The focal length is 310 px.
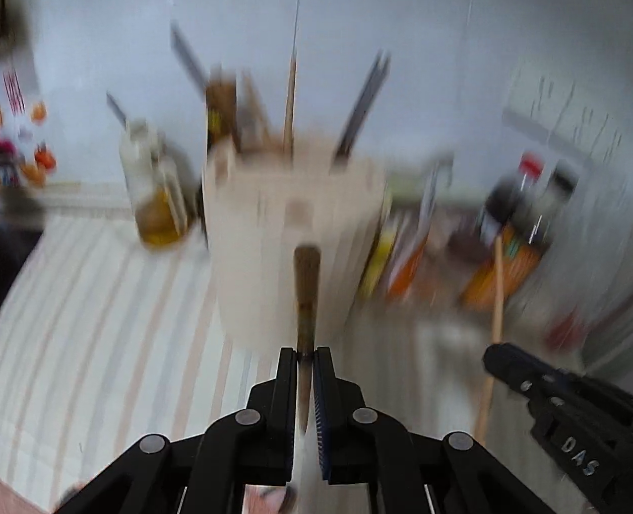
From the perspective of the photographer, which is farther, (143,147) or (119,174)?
(119,174)

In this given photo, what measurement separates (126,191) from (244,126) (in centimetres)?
23.4

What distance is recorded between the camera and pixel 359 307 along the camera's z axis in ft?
1.225

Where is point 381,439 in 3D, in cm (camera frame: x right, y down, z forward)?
(1.7, 4.5, 6.6)

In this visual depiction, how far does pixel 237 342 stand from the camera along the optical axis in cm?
32.0

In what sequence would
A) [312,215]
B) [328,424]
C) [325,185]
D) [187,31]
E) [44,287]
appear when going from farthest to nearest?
[44,287]
[187,31]
[325,185]
[312,215]
[328,424]

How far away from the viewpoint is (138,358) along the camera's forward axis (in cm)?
29.4

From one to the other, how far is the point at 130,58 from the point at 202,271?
298mm

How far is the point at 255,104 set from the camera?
1.068ft

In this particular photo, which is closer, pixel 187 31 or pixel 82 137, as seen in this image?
pixel 187 31

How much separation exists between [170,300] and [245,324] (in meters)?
0.134

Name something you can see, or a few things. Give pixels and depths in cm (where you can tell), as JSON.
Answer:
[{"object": "oil jug", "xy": [154, 185], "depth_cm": 33.2}, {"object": "cream ribbed utensil holder", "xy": [295, 236], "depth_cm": 19.1}, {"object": "dark brown chopstick", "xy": [306, 295]}]

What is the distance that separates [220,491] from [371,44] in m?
0.354

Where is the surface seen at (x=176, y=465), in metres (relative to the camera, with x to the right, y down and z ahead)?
(-0.034, 0.051, 0.058)

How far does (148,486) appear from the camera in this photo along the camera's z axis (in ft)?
0.150

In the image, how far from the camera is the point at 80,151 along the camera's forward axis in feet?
1.179

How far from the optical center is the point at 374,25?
247 millimetres

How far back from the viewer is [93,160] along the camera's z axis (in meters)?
0.374
